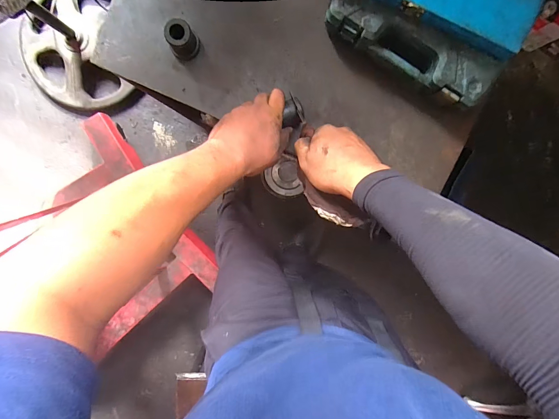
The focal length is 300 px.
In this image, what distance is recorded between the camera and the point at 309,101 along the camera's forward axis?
0.508m

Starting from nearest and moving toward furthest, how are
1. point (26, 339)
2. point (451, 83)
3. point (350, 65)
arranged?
point (26, 339) < point (451, 83) < point (350, 65)

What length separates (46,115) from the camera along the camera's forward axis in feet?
4.347

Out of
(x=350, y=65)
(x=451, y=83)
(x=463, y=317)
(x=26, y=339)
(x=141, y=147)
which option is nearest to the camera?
(x=26, y=339)

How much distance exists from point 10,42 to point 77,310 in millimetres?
1611

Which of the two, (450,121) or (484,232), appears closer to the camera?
(484,232)

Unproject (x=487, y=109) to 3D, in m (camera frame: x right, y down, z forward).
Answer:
(0.958, -0.460, 1.394)

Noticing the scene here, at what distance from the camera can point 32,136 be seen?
1325 mm

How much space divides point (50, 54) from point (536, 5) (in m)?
1.563

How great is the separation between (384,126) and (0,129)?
1.626 metres

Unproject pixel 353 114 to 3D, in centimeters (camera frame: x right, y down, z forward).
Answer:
(12.7, -16.3, 52.0)

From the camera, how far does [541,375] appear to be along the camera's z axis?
220 millimetres

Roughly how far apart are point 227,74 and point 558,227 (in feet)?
5.252

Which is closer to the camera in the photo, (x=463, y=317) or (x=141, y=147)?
(x=463, y=317)

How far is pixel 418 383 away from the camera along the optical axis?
0.293m

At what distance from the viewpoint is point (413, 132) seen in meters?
0.519

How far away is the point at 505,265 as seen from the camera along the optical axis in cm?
24.3

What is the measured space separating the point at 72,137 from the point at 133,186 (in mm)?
1321

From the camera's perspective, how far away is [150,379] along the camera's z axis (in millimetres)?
1386

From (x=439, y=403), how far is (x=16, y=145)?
5.631 feet

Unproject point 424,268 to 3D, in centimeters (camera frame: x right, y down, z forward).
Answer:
(14.0, 5.7, 29.2)

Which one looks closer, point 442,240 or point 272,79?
point 442,240

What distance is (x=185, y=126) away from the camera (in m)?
1.266
